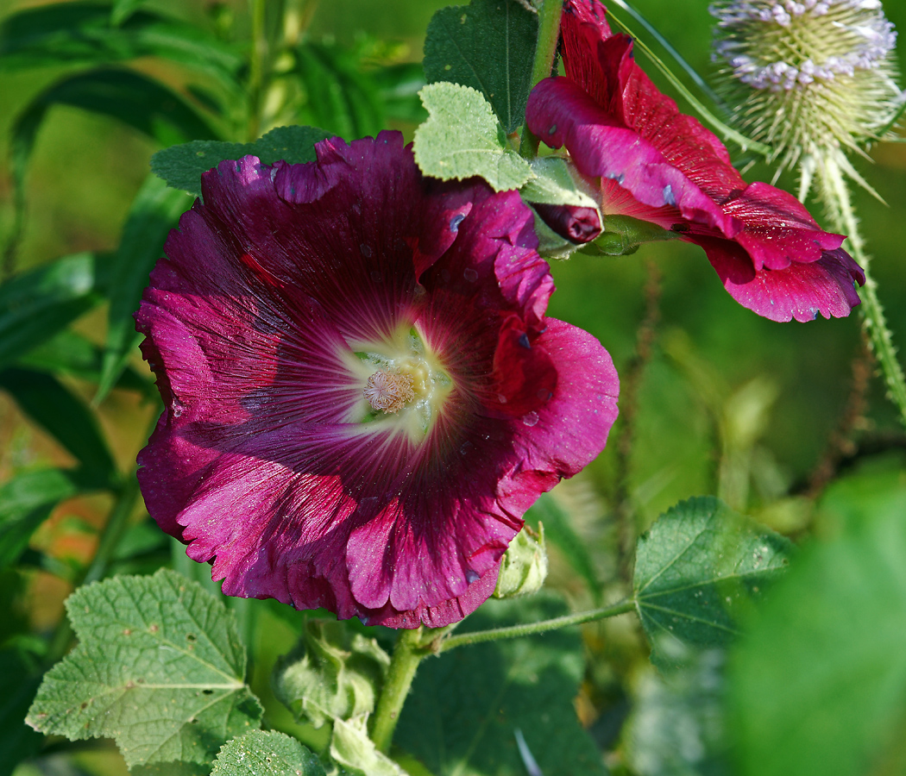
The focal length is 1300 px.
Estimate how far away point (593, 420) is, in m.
0.226
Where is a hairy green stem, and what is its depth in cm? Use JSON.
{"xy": [533, 627], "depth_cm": 26.2}
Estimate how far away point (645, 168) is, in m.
0.225
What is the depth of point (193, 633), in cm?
28.3
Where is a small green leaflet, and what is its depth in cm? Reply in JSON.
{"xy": [150, 672], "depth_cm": 27.7}
